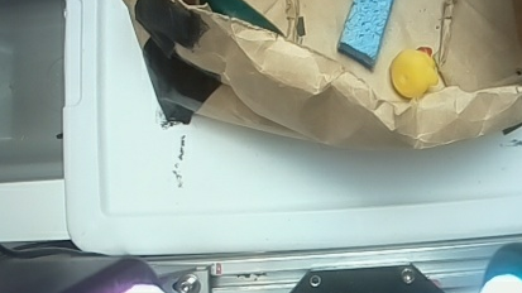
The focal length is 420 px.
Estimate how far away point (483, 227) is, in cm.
29.5
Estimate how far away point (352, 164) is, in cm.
29.9
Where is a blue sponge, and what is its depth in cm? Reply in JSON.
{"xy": [360, 42], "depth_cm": 28.5}
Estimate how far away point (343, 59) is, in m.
0.297
